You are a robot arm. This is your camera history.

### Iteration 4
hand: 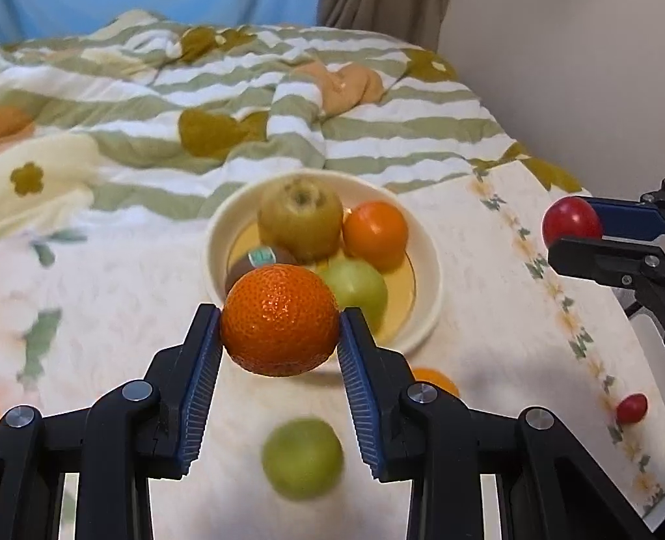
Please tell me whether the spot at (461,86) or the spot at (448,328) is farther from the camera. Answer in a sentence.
I'd go with the spot at (461,86).
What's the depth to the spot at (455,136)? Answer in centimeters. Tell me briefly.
Close to 85.0 centimeters.
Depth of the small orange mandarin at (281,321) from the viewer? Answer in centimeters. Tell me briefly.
Looks like 10.7 centimeters.
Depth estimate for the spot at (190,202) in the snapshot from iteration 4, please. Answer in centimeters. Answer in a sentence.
That's 60.8 centimeters.
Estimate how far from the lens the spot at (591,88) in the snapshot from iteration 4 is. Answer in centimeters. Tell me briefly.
Approximately 76.0 centimeters.

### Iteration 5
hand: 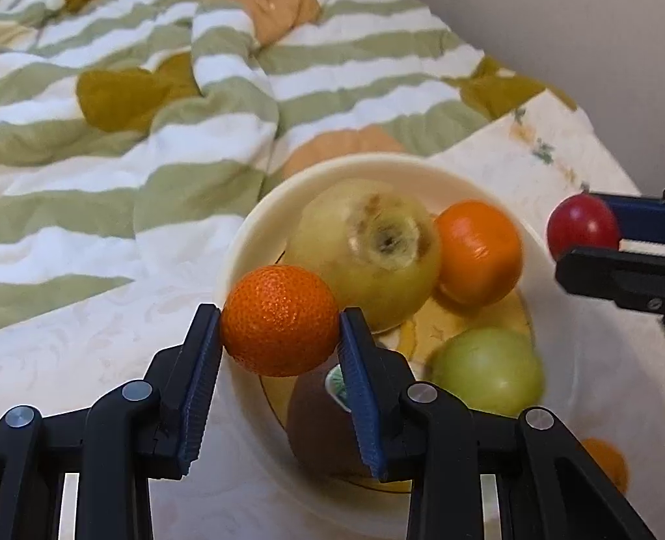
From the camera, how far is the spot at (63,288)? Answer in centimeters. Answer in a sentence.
The depth is 32.7 centimeters.
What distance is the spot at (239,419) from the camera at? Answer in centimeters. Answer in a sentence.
The depth is 14.4 centimeters.
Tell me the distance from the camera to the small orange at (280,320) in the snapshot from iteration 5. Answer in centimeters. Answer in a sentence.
I'd say 10.6 centimeters.
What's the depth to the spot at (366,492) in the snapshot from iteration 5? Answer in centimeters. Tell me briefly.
Looks like 16.0 centimeters.
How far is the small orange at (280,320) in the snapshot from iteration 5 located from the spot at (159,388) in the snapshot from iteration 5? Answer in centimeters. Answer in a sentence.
I get 3.7 centimeters.
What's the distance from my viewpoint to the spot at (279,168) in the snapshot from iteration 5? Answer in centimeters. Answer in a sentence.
I'd estimate 46.5 centimeters.
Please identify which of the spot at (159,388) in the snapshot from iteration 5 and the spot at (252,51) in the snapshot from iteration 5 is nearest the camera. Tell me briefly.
Closer: the spot at (159,388) in the snapshot from iteration 5
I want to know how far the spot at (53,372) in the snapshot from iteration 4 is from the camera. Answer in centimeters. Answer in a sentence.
The depth is 24.6 centimeters.
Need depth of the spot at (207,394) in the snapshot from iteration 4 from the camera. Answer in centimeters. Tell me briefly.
9.6 centimeters.
